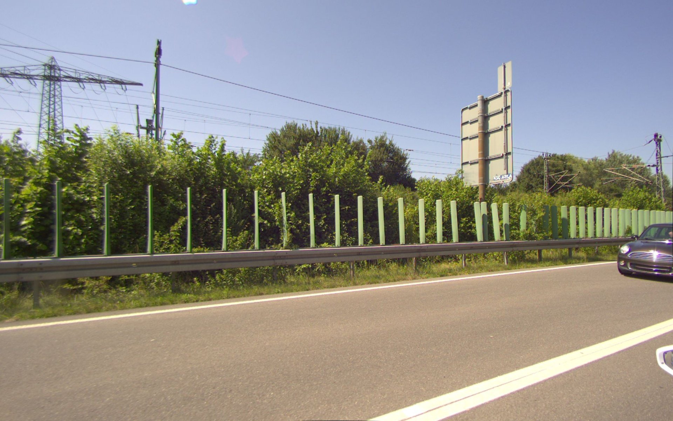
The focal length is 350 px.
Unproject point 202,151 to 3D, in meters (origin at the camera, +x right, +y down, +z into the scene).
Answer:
(-3.84, -1.66, 9.69)

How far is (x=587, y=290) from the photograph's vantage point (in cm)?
700

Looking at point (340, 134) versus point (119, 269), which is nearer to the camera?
point (119, 269)

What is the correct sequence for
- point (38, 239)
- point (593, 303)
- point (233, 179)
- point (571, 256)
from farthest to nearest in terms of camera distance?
1. point (571, 256)
2. point (233, 179)
3. point (38, 239)
4. point (593, 303)

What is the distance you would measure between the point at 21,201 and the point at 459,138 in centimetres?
1407

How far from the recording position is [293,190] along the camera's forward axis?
1094cm

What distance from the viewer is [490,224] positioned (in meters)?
13.3

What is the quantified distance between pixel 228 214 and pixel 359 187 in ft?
14.1

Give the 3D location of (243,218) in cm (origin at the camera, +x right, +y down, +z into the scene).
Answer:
(-277, 15, 1000)

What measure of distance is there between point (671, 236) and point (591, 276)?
11.0 feet

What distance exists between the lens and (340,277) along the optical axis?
786cm

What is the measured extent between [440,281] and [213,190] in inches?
271

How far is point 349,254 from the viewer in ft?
26.5

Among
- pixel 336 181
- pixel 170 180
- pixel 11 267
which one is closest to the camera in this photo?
pixel 11 267

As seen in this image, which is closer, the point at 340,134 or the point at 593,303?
the point at 593,303

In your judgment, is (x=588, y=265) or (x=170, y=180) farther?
(x=588, y=265)

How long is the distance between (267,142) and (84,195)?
39.0 meters

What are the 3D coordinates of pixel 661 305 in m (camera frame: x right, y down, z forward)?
(5.55, 1.52, 5.94)

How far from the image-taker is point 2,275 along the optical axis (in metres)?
5.10

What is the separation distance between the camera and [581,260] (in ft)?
38.5

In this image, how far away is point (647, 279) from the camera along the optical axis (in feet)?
27.5

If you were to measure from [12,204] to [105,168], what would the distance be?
179cm

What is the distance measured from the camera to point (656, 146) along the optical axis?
4069 cm
